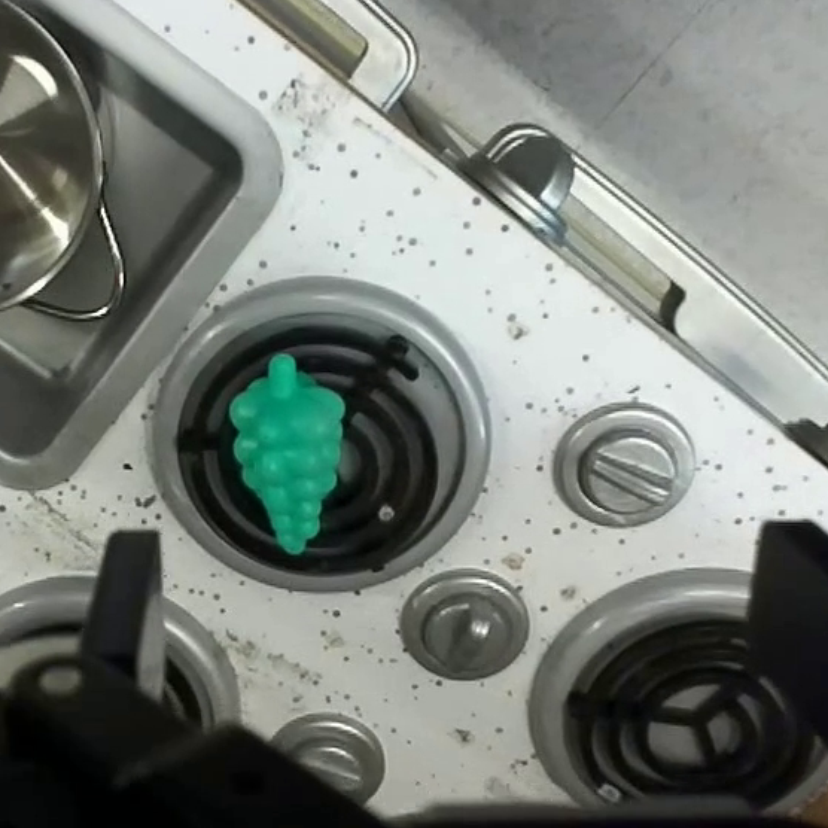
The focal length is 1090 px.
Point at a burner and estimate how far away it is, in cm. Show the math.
Position in the image: (362, 338)
Edges: (154, 434), (487, 434)
Size in the image = 487 - 154 = 333 px
Real size ≈ 12.9 cm
Depth = focal length * real size / size in the image = 1090 * 12.9 / 333 = 42.2 cm
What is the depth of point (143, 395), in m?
0.438
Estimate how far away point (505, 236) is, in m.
0.402
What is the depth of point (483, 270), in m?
0.407
